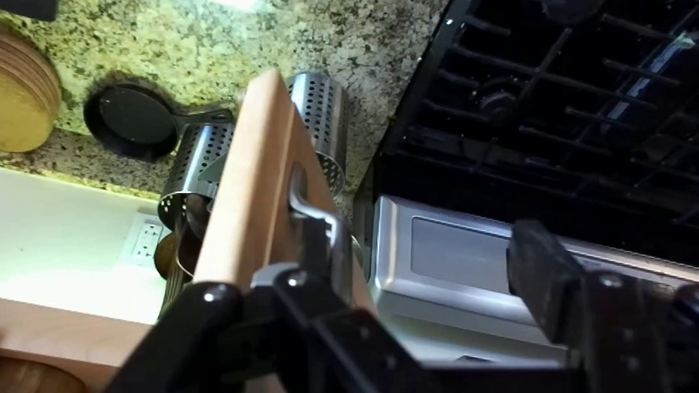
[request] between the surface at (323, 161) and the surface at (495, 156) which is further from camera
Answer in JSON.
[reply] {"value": "surface at (495, 156)"}
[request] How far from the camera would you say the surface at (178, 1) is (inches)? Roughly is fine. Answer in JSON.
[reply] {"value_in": 29}
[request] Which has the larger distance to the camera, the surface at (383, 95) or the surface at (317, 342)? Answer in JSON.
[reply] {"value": "surface at (383, 95)"}
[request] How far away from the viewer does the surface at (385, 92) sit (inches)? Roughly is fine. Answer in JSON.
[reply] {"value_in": 33}
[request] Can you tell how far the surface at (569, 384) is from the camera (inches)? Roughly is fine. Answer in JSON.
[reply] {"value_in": 4}
